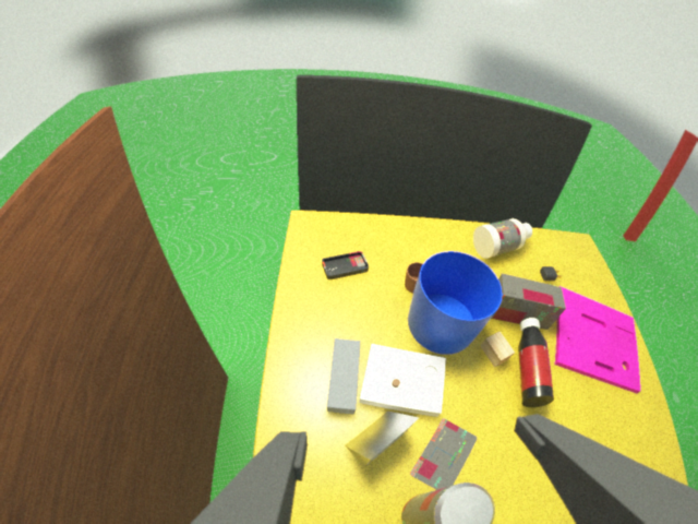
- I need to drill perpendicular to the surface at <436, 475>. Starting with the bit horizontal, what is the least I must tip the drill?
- 90 degrees
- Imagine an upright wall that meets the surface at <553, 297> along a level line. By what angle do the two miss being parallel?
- 90 degrees
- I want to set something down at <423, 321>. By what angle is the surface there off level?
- 88 degrees
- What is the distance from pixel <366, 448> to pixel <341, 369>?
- 4.2 inches
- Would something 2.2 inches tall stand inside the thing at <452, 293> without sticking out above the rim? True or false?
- True
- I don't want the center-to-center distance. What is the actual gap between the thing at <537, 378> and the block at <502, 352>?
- 0.4 inches
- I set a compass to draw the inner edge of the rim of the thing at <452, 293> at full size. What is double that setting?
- 4.3 inches
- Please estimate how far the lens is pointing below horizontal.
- 48 degrees
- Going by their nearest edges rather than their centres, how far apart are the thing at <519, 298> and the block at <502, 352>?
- 1.4 inches
